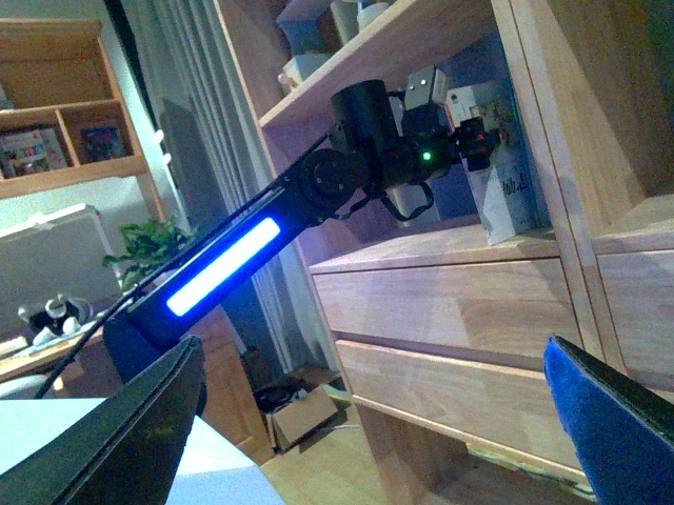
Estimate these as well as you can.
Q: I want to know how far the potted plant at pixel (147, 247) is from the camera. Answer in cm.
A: 147.0 cm
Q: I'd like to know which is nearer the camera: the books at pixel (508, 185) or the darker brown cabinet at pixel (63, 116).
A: The books
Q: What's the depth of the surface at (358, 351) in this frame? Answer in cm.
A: 86.3 cm
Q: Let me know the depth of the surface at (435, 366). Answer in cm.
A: 68.9 cm
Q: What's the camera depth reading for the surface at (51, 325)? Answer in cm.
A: 155.9 cm
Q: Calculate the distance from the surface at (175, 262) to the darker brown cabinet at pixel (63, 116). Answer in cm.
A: 165.5 cm
